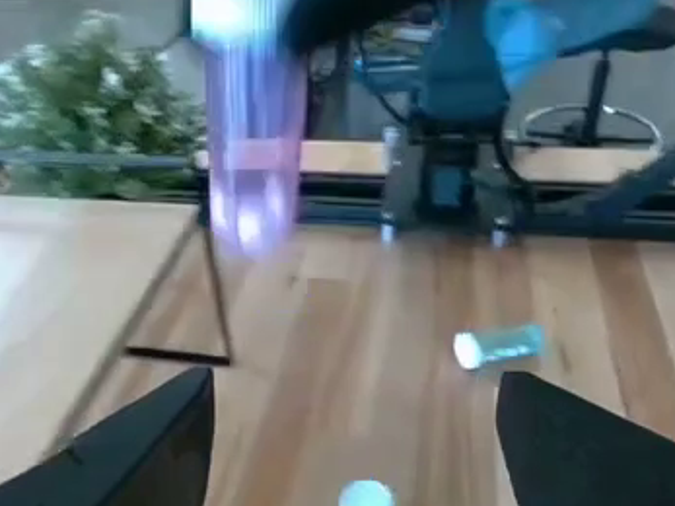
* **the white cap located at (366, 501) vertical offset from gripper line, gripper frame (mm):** down 165
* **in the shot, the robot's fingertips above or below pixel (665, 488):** above
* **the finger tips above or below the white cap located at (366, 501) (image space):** above
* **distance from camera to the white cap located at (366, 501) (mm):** 337
